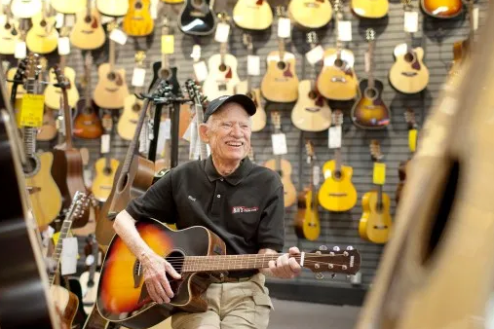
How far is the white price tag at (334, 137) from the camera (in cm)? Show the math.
Endpoints: (335, 125), (335, 148)
True size ≈ 20.0 cm
Size in the image = 148 - 125 = 23 px
Focal length ≈ 590 px
Depth = focal length * true size / size in the image = 590 * 20.0 / 23 = 513.0 cm
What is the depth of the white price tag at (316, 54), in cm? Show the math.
Endpoints: (306, 60), (323, 49)
True size ≈ 17.8 cm
Size in the image = sqrt((323 - 306)^2 + (60 - 49)^2) = 20 px
Depth = focal length * true size / size in the image = 590 * 17.8 / 20 = 525.1 cm
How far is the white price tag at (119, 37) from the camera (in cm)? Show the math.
Endpoints: (110, 31), (126, 40)
True size ≈ 18.7 cm
Size in the image = sqrt((126 - 110)^2 + (40 - 31)^2) = 18 px
Depth = focal length * true size / size in the image = 590 * 18.7 / 18 = 612.9 cm
